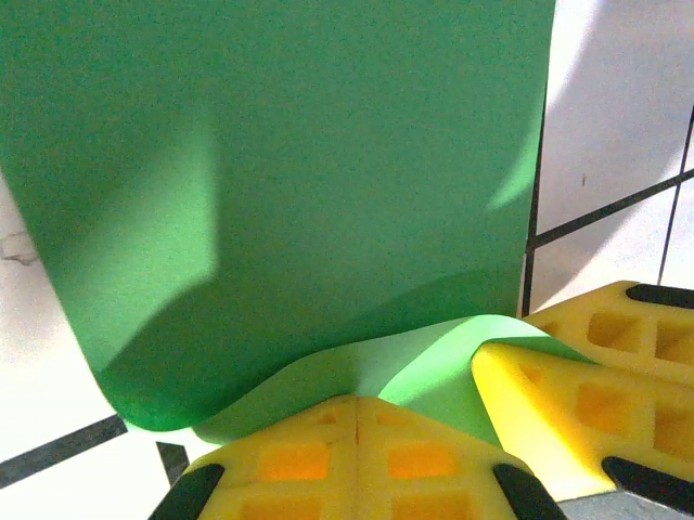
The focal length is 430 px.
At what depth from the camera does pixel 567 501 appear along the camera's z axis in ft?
0.301

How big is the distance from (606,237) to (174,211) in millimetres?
141

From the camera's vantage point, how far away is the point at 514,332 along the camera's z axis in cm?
10.4

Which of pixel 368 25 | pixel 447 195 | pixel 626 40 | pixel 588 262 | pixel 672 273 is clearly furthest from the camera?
pixel 672 273

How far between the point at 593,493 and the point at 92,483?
9.0 centimetres

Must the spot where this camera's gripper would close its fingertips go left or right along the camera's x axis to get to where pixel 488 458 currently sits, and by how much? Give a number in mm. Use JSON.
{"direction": "right", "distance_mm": 21}

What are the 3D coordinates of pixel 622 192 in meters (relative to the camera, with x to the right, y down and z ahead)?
(0.094, -0.024, 0.143)

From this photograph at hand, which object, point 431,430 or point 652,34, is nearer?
point 431,430

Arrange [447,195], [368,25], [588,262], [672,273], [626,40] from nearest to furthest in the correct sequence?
1. [368,25]
2. [447,195]
3. [626,40]
4. [588,262]
5. [672,273]

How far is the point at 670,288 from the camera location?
0.345 feet

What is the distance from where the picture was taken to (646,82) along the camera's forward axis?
0.435 ft

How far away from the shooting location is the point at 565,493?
0.090 meters

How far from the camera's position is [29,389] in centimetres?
5.8

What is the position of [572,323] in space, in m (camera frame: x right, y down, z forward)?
(0.058, 0.015, 0.109)

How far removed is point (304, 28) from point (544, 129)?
0.236 ft

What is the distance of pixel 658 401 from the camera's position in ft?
0.278

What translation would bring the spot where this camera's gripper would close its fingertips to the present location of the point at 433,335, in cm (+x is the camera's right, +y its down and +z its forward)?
(1.9, -1.7, 0.6)

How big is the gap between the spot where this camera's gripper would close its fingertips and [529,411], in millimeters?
40

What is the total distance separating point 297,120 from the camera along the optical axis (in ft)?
0.225

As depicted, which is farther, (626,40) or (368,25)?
(626,40)

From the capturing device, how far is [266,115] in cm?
6.6

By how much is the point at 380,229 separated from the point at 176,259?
3.9cm

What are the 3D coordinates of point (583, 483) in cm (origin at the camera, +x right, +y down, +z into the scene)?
(4.7, 4.3, 8.3)

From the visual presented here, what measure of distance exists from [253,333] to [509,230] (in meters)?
0.070

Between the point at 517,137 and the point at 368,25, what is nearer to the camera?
the point at 368,25

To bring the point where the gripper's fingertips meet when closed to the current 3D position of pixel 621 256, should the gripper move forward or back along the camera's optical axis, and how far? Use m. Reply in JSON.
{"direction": "forward", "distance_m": 0.063}

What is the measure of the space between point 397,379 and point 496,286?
3.7 centimetres
